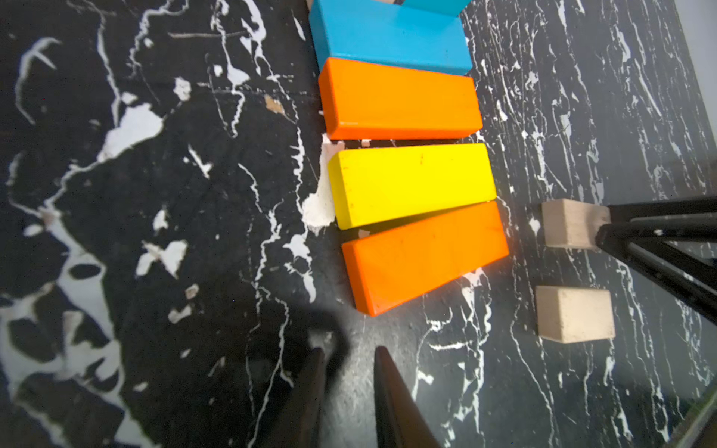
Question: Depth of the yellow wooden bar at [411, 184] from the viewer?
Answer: 11.1 cm.

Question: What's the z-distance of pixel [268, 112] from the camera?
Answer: 10.6 cm.

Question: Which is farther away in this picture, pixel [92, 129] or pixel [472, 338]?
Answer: Pixel [472, 338].

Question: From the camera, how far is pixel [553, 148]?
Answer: 19.4 cm.

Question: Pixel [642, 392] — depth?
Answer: 19.9 cm.

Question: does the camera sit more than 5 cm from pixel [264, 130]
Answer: Yes.

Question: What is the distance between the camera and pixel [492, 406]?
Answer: 13.4 cm.

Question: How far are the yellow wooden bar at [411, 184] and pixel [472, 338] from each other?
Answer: 8.8 cm.

